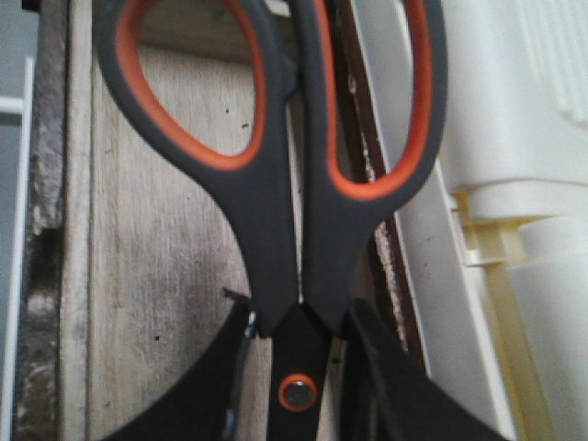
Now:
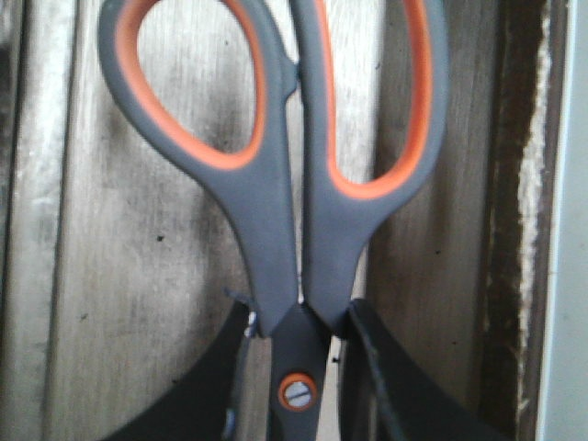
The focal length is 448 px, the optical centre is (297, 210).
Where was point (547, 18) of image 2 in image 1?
[366, 147]
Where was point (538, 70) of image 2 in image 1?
[369, 177]
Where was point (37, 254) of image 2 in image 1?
[78, 347]
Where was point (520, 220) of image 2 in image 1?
[382, 268]
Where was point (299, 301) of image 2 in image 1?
moved
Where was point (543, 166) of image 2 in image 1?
[387, 232]
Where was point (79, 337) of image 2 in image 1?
[108, 421]
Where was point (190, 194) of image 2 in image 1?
[176, 302]
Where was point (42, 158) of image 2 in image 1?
[77, 288]
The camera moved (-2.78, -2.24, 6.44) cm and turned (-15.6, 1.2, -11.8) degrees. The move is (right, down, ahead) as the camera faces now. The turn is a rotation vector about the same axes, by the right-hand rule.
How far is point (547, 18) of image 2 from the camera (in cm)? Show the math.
Same point in image 1: (366, 147)
Lens distortion: small
With the camera's turn undone = (366, 147) rotated by (15.6, -1.2, 11.8) degrees = (387, 32)
Shift in x = 387 − 547 = -160 px
Pixels from centre = 387 − 297 = 90 px
Depth = (focal length × move right − pixels from centre × move ahead) / shift = (448 × (-2.78) − 90 × 6.44) / (-160) = (-1245.44 − 579.6) / (-160) = -1825.04 / (-160) = 11.4 cm
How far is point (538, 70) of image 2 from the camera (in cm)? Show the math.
Same point in image 1: (369, 177)
Lens distortion: small
With the camera's turn undone = (369, 177) rotated by (15.6, -1.2, 11.8) degrees = (382, 66)
Shift in x = 382 − 538 = -156 px
Pixels from centre = 382 − 297 = 85 px
Depth = (focal length × move right − pixels from centre × move ahead) / shift = (448 × (-2.78) − 85 × 6.44) / (-156) = (-1245.44 − 547.4) / (-156) = -1792.84 / (-156) = 11.5 cm
